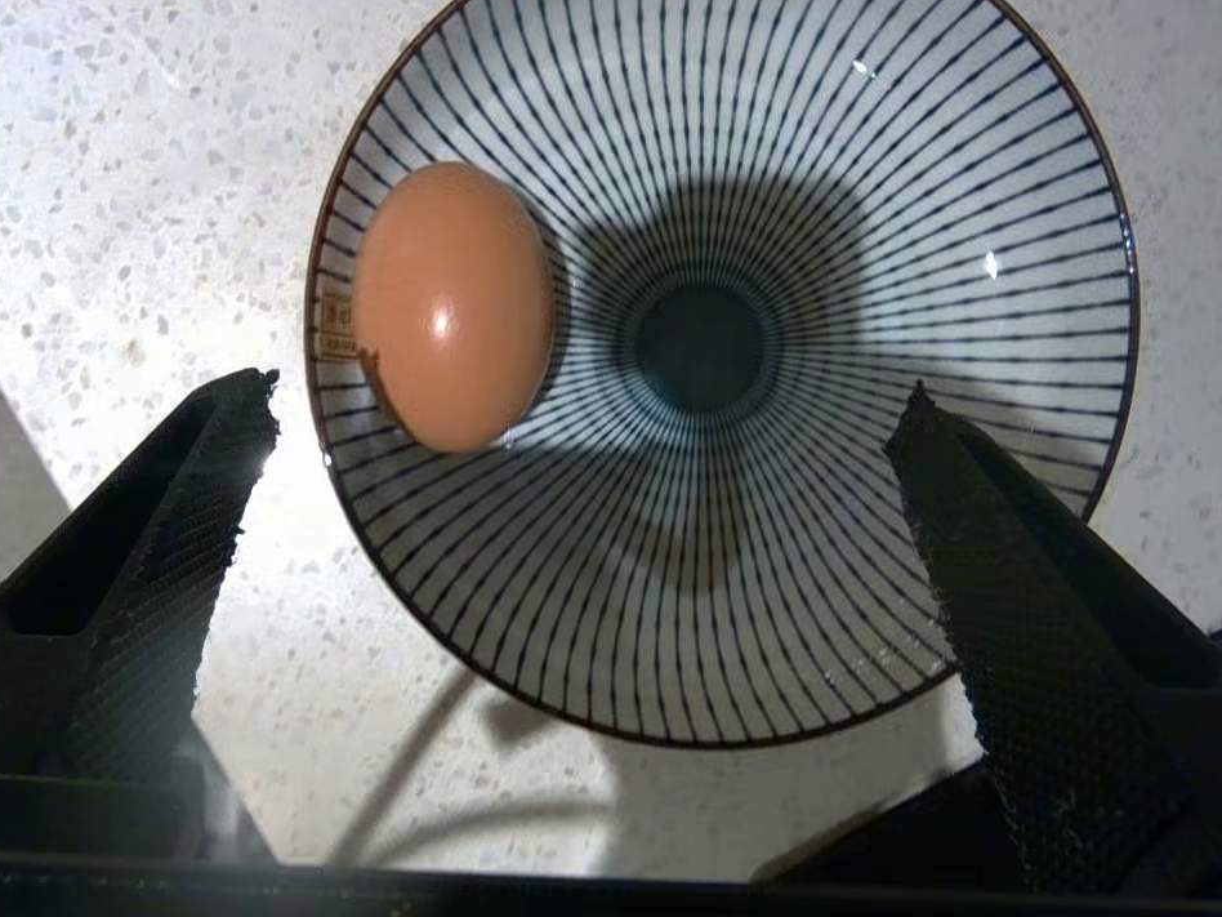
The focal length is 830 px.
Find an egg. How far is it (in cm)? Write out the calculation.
Position in the image: (454, 305)
Opposite edges: (452, 161), (452, 454)
Span in pixels = 454 − 161 = 293 px
Real span ≈ 5.4 cm
Depth = focal length × real span ÷ span in pixels = 830 × 5.4 ÷ 293 = 15.3 cm
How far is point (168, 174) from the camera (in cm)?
20.2
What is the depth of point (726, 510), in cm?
20.7
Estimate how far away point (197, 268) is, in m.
0.204
